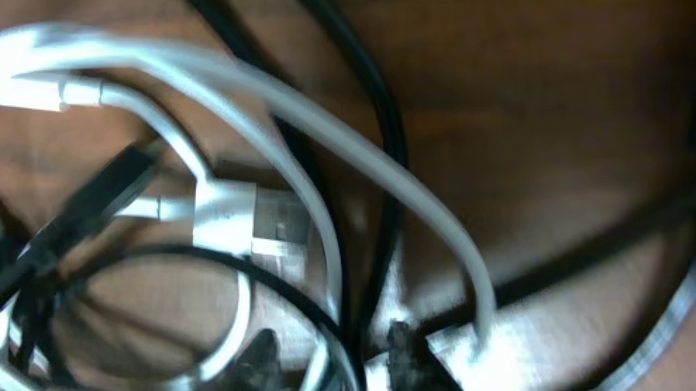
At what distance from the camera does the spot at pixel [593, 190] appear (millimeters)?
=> 90 mm
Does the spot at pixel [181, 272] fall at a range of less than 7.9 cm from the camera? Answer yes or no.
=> no
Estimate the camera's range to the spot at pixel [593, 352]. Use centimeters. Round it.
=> 10 cm
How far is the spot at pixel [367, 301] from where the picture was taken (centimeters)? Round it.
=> 11 cm
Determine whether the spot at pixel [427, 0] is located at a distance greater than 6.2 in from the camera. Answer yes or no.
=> no
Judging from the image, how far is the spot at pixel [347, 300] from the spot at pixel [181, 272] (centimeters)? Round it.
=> 4 cm
